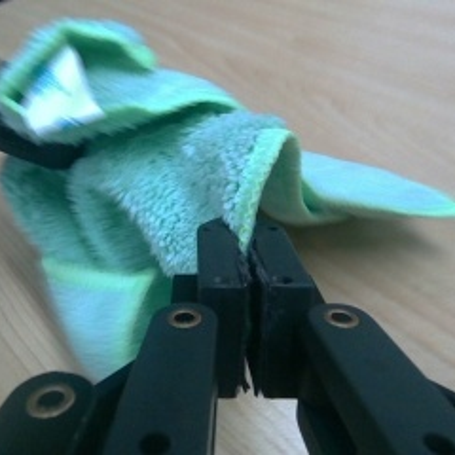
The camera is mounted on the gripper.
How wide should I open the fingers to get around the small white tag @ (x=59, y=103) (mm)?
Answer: 22mm
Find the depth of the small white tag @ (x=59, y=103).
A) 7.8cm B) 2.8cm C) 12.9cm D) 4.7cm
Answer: C
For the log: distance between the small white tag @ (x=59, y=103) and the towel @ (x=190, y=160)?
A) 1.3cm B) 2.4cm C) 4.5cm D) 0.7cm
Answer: C
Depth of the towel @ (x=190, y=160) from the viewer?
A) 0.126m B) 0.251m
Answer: A
